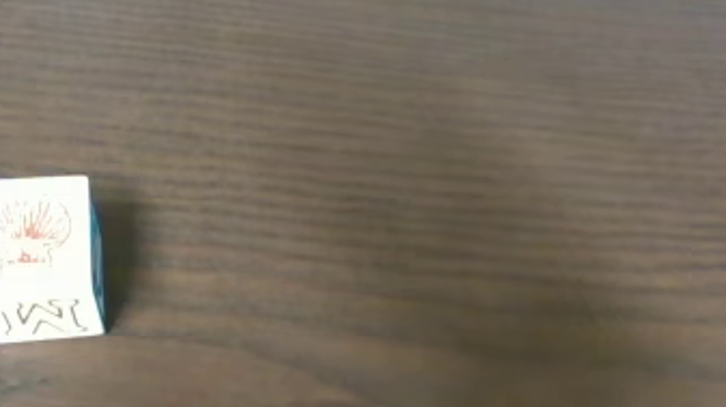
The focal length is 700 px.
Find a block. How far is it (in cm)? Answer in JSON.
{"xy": [26, 287], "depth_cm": 15.0}
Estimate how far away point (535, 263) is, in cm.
19.8
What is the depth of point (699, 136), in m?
0.22
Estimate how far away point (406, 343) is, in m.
0.18
